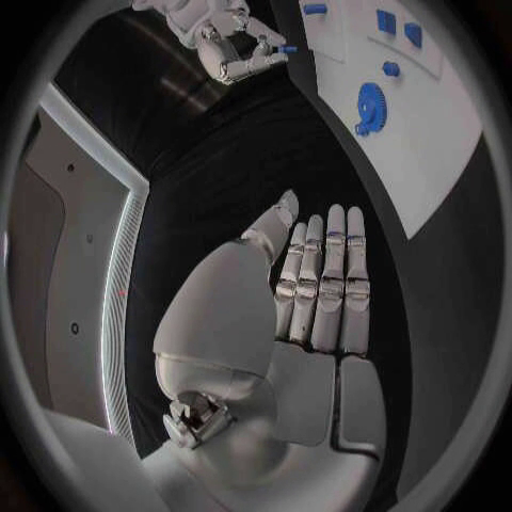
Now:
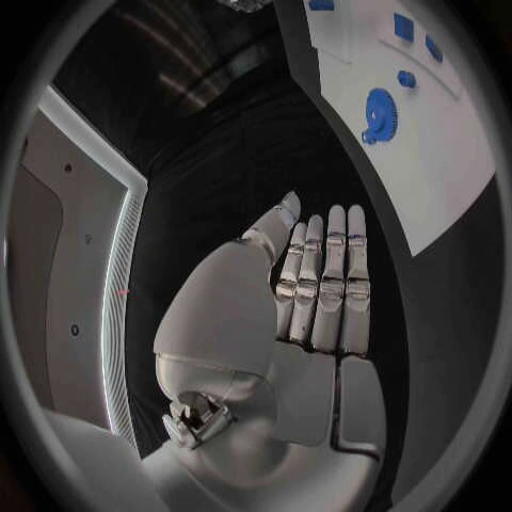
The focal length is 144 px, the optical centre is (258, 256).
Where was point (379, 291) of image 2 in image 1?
[378, 288]
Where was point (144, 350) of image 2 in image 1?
[144, 350]
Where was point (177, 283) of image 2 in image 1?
[177, 282]
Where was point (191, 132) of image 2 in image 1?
[192, 135]
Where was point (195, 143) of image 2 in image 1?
[196, 145]
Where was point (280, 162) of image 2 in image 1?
[279, 163]
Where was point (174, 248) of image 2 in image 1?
[175, 248]
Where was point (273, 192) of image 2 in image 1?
[273, 192]
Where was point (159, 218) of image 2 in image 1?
[160, 219]
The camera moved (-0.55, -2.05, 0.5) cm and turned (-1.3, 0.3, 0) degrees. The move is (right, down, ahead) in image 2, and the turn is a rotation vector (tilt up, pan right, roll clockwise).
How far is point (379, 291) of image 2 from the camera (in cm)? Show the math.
Match in image 1: (378, 288)
Lens distortion: too large to triangulate
Depth by eye ≈ 39.5 cm
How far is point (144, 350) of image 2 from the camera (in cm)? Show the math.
Match in image 1: (144, 350)
Lens distortion: too large to triangulate
Depth by eye ≈ 87.1 cm
